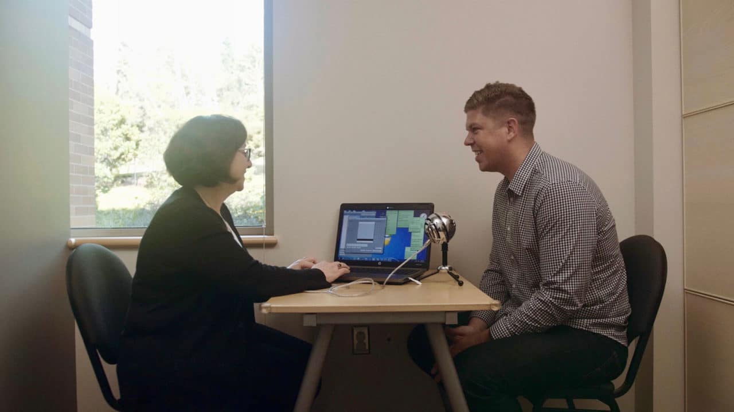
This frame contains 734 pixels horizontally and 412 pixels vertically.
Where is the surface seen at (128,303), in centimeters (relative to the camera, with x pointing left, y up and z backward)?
(85, -35, -177)

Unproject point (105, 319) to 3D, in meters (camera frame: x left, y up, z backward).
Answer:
(0.83, -0.36, -1.58)

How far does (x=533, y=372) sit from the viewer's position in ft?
4.97

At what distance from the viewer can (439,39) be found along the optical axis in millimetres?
2305

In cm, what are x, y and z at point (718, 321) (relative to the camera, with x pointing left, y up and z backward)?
(-131, -43, -185)

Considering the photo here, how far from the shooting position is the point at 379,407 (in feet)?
7.63

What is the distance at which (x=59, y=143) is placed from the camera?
216 centimetres

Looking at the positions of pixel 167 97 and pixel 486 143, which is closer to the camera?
pixel 486 143

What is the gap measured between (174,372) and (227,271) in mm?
327

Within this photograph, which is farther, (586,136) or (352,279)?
(586,136)

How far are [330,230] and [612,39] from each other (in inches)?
61.9

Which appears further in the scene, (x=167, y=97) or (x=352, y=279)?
(x=167, y=97)

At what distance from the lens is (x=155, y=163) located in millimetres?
2461

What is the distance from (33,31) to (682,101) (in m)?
2.67

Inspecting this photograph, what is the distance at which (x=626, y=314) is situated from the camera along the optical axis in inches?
63.4

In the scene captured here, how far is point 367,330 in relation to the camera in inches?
91.2

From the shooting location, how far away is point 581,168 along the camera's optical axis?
7.52 ft

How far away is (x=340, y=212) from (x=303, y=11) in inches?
37.4

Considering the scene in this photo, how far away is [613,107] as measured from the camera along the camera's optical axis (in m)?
2.29

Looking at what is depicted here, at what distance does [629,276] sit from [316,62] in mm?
1575

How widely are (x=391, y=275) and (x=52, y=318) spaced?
1443mm
